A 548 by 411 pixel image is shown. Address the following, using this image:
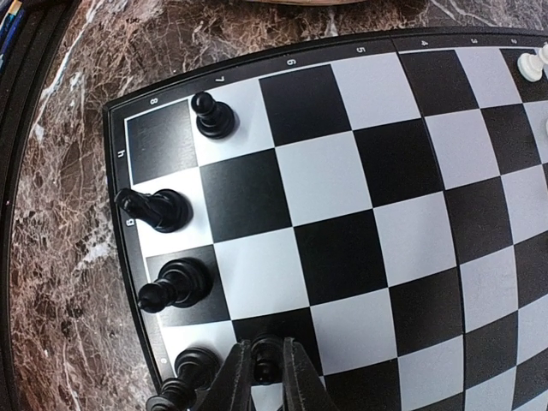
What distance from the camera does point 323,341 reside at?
0.348ft

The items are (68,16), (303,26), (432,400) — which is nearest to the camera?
(432,400)

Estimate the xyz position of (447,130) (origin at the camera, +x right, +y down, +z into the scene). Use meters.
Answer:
(0.077, -0.032, 0.105)

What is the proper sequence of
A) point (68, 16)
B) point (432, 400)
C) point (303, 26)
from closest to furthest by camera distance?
point (432, 400), point (303, 26), point (68, 16)

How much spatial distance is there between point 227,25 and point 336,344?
16.3 centimetres

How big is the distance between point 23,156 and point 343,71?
0.200 meters

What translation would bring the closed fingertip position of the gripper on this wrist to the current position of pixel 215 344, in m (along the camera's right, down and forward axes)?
(-0.021, 0.005, 0.017)

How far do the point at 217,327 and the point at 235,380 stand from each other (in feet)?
0.152

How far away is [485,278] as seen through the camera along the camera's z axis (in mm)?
99

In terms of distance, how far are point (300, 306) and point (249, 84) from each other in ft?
0.303

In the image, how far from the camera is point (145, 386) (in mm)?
130

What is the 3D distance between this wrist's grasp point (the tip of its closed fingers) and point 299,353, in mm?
19

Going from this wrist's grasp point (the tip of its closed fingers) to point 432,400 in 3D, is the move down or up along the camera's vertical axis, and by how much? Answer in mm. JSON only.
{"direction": "down", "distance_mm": 36}

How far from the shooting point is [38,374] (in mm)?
139

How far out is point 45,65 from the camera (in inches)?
5.97

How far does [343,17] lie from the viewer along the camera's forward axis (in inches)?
5.12

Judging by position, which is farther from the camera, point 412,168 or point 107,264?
point 107,264

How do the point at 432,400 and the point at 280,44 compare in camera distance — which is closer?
the point at 432,400

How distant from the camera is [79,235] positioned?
139 millimetres

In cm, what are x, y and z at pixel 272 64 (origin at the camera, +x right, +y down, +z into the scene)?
(0.3, -6.0, 11.6)

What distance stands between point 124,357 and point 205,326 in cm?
6.5

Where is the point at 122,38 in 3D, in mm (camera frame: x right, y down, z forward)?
(-88, -102, 145)

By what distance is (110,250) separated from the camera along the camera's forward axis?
13.6 centimetres

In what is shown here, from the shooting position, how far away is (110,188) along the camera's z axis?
12.2 centimetres

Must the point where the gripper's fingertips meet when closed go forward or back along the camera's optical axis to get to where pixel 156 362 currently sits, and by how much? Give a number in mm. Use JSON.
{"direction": "forward", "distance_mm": 20}

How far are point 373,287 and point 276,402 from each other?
0.062 metres

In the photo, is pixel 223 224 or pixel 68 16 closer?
pixel 223 224
